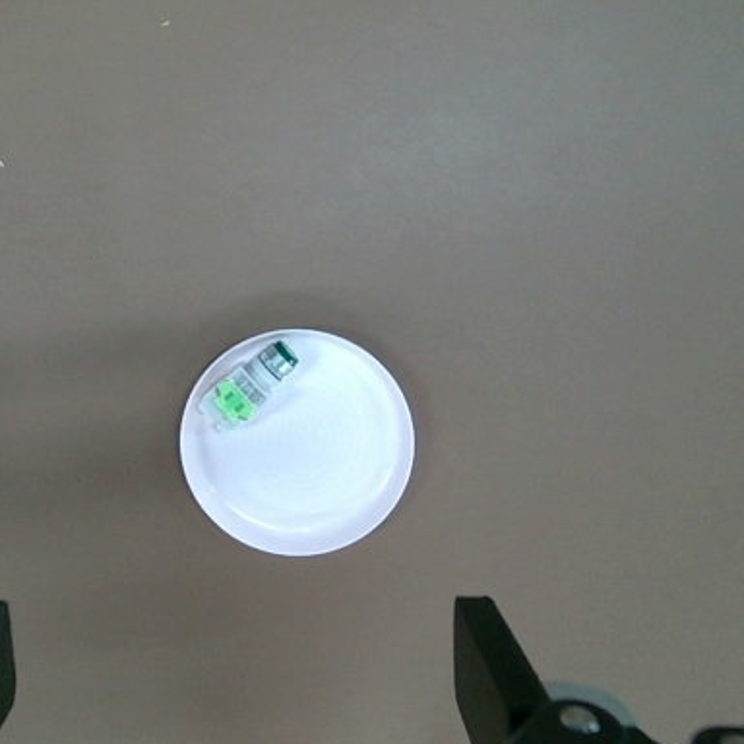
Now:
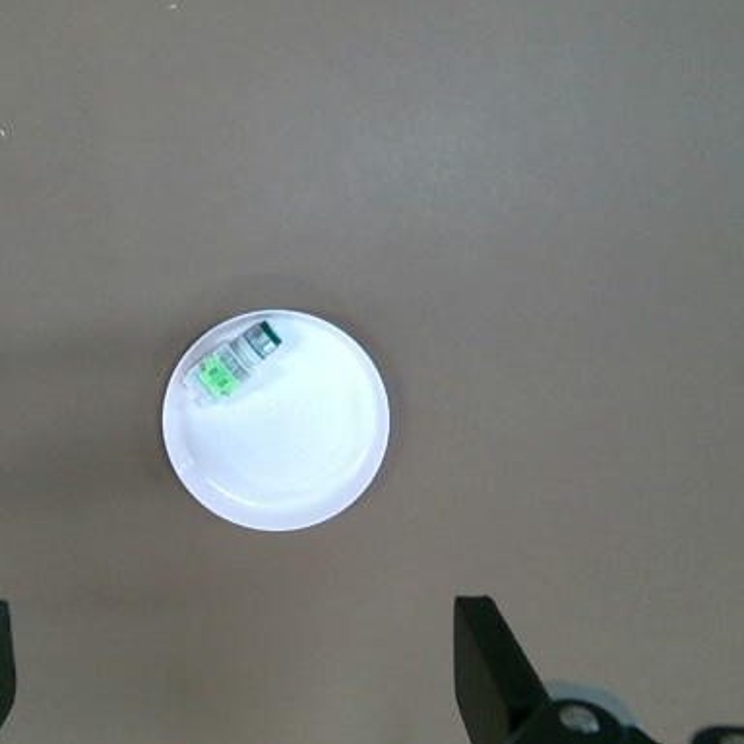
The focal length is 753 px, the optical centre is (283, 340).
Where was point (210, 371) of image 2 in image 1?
[225, 395]
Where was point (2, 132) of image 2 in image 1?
[1, 163]
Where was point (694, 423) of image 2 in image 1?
[736, 423]
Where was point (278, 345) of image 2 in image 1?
[294, 366]
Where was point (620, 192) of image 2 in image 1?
[645, 186]
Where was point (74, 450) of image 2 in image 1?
[93, 482]
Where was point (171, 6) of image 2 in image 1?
[164, 23]
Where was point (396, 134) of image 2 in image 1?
[404, 140]
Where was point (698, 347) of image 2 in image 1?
[737, 344]
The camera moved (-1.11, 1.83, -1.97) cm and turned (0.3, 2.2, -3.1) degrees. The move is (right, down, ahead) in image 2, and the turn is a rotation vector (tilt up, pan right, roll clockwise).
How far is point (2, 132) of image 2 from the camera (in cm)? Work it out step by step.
Match in image 1: (1, 163)
Lens distortion: small
Without the rotation = (1, 163) rotated by (-0.3, -2.2, 3.1) degrees = (-22, 149)
Shift in x = -22 − 2 = -24 px
Pixels from centre = -22 − 283 = -305 px
Depth = (focal length × move right − pixels from centre × move ahead) / shift = (753 × (-1.11) − (-305) × (-1.97)) / (-24) = (-835.83 − 600.85) / (-24) = -1436.68 / (-24) = 59.9 cm
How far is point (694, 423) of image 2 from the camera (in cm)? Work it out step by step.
Match in image 1: (736, 423)
Lens distortion: small
Without the rotation = (736, 423) rotated by (-0.3, -2.2, 3.1) degrees = (693, 448)
Shift in y = 448 − 423 = 25 px
Pixels from centre = 448 − 340 = 108 px
Depth = (focal length × move down − pixels from centre × move ahead) / shift = (753 × 1.83 − 108 × (-1.97)) / 25 = (1377.99 − (-212.76)) / 25 = 1590.75 / 25 = 63.6 cm
